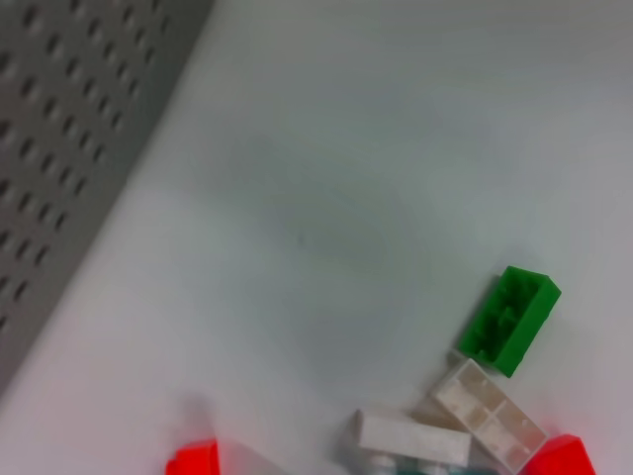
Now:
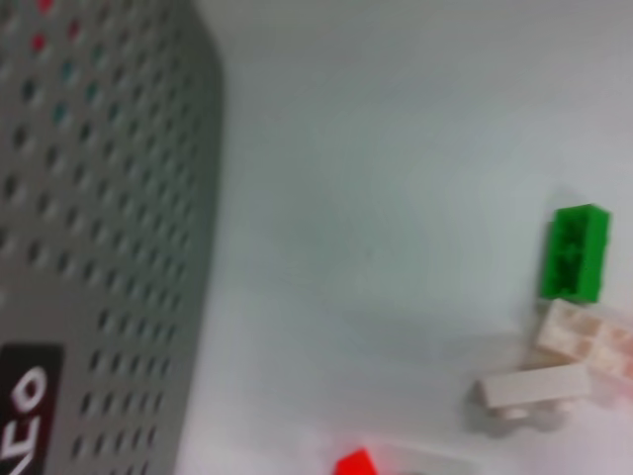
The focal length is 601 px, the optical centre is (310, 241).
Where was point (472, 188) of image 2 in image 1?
[432, 210]
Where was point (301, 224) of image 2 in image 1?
[240, 179]
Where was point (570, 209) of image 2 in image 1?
[523, 271]
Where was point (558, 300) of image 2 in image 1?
[471, 360]
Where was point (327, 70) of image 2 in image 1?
[331, 22]
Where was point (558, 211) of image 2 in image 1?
[510, 268]
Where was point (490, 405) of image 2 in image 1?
[360, 443]
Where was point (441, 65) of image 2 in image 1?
[452, 66]
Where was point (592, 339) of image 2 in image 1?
[489, 412]
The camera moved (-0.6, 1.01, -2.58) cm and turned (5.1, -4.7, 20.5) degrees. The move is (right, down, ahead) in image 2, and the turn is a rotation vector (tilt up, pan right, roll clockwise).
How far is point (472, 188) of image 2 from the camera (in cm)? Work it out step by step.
In image 1: (432, 210)
Lens distortion: small
Corrected for the turn = (432, 210) rotated by (-5.1, 4.7, -20.5) degrees = (473, 212)
Shift in y = 212 - 188 = 24 px
Pixels from centre = 212 - 241 = -29 px
Depth = (focal length * move down - pixels from centre * move ahead) / shift = (601 * 1.01 - (-29) * (-2.58)) / 24 = (607.01 - 74.82) / 24 = 532.19 / 24 = 22.2 cm
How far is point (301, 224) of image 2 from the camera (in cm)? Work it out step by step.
In image 1: (240, 179)
Lens distortion: small
Corrected for the turn = (240, 179) rotated by (-5.1, 4.7, -20.5) degrees = (281, 251)
Shift in y = 251 - 224 = 27 px
Pixels from centre = 251 - 241 = 10 px
Depth = (focal length * move down - pixels from centre * move ahead) / shift = (601 * 1.01 - 10 * (-2.58)) / 27 = (607.01 - (-25.8)) / 27 = 632.81 / 27 = 23.4 cm
